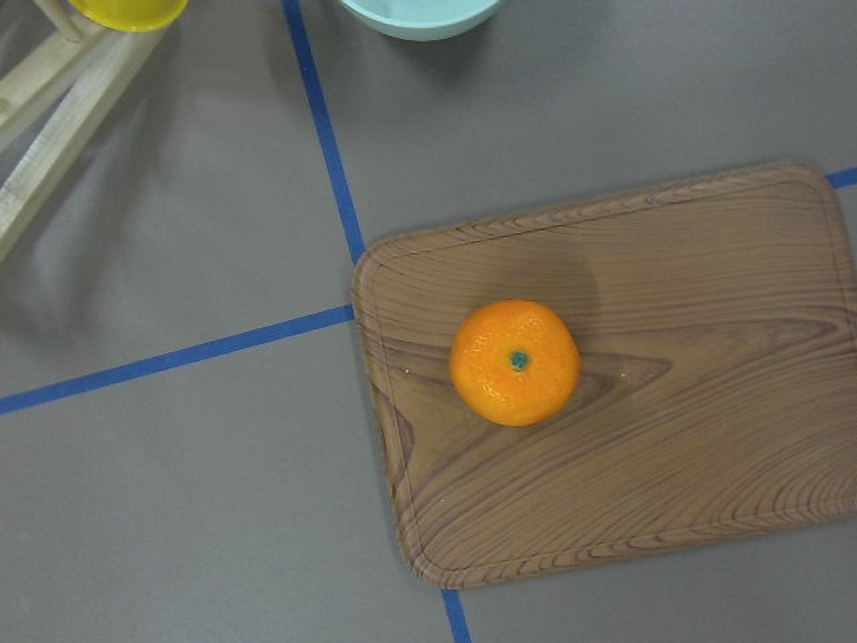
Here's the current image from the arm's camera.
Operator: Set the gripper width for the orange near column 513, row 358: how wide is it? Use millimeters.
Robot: 68 mm wide.
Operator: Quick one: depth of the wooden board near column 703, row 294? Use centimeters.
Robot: Somewhere near 37.7 cm.
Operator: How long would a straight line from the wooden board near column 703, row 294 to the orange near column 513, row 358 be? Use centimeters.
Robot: Close to 13.5 cm.
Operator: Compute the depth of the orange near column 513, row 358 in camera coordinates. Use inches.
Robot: It's about 13.0 in away.
